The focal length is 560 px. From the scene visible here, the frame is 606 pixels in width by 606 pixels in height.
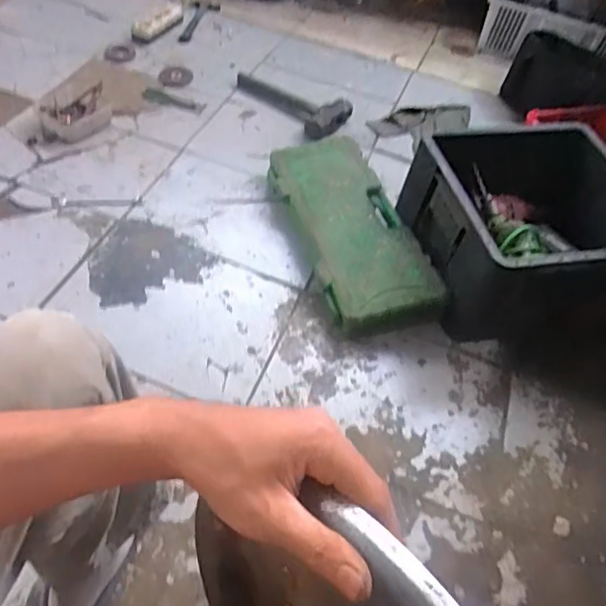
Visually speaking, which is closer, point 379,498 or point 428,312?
point 379,498

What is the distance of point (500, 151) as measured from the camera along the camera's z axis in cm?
111.4

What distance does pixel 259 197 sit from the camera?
4.033 ft

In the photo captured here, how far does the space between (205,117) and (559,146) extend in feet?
2.745

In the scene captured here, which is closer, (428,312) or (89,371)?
(89,371)

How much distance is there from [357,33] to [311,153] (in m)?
0.786

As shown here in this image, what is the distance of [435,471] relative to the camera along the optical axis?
2.941 ft

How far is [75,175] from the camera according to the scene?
119.6cm

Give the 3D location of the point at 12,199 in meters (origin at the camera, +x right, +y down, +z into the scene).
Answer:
(-0.595, -0.212, 1.109)

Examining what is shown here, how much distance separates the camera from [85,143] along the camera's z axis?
1234 millimetres

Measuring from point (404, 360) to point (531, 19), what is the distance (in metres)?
1.227

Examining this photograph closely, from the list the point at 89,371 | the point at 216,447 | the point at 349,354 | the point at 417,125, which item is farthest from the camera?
the point at 417,125

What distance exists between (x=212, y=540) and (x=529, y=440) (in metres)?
0.700

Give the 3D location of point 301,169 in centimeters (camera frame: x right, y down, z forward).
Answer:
(-0.5, -29.1, 122.2)

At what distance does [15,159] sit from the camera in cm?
117.2

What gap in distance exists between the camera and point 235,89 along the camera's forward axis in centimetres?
152.4

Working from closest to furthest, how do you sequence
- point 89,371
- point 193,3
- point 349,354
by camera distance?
point 89,371 → point 349,354 → point 193,3

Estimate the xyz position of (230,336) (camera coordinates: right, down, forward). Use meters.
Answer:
(-0.131, 0.059, 0.997)

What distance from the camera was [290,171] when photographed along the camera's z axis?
1.221m

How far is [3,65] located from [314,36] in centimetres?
86.9

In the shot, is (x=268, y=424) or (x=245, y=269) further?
(x=245, y=269)

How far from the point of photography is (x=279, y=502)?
271mm

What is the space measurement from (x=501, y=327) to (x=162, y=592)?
70.3cm
